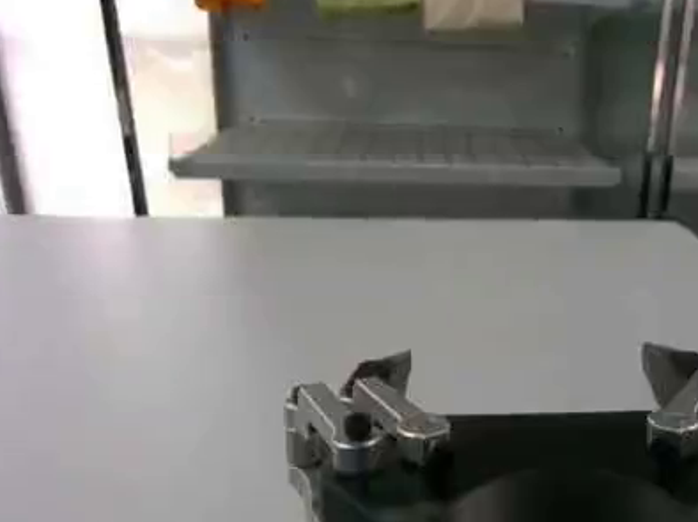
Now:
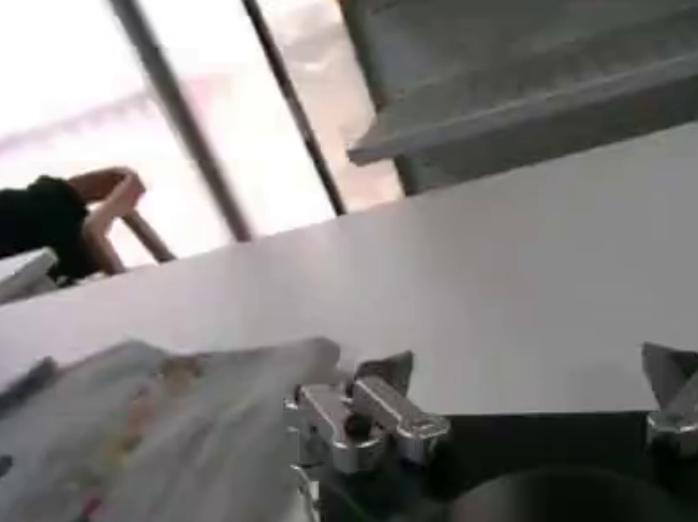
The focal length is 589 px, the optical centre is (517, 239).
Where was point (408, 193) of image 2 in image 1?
[231, 213]
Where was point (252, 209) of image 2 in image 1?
[36, 186]
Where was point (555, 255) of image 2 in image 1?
[312, 298]
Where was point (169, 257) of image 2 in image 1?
out of view
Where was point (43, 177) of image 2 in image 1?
out of view
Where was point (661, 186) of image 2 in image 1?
[428, 264]
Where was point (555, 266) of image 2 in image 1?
[307, 307]
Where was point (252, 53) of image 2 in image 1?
[97, 31]
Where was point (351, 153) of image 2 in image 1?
[175, 161]
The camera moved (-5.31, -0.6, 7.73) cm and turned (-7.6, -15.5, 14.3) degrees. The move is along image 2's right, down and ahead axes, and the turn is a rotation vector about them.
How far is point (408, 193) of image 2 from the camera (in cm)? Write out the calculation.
Same point in image 1: (231, 213)
Lens distortion: small
Corrected for the turn = (231, 213) rotated by (7.6, 15.5, -14.3) degrees = (399, 187)
Shift in x = 399 - 408 = -9 px, too small to triangulate
Depth by eye ≈ 156.8 cm
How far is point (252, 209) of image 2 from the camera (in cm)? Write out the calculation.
Same point in image 1: (36, 186)
Lens distortion: small
Corrected for the turn = (36, 186) rotated by (7.6, 15.5, -14.3) degrees = (247, 206)
Shift in x = 247 - 252 = -5 px, too small to triangulate
Depth by eye ≈ 192.5 cm
